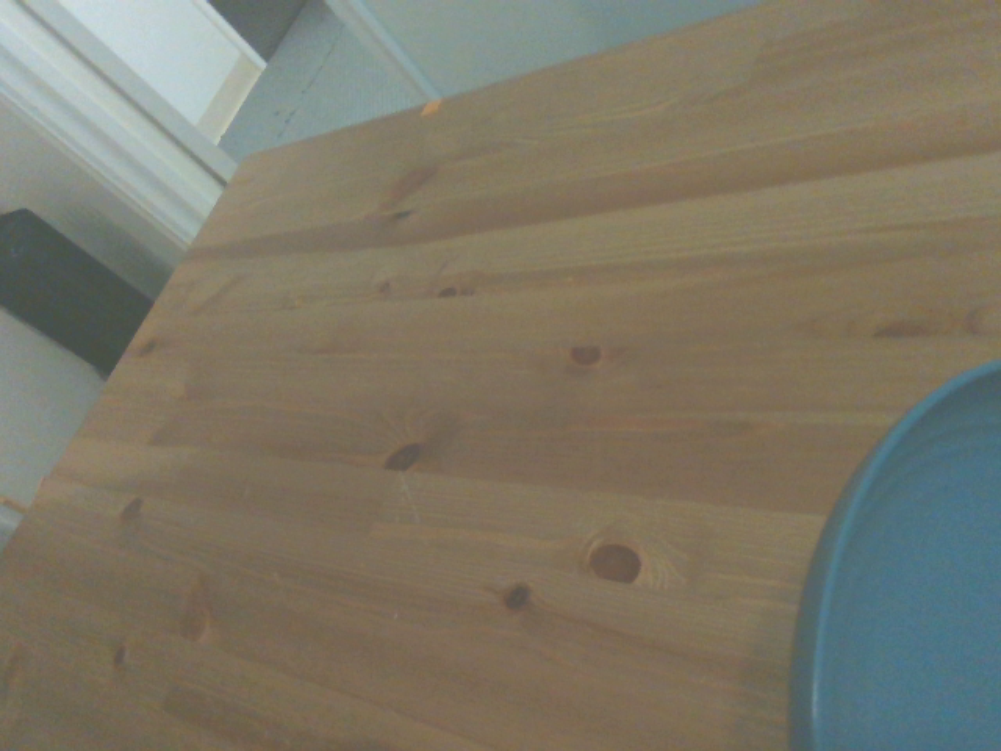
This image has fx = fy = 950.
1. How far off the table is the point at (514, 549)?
0.0in.
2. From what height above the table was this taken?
14.8in.
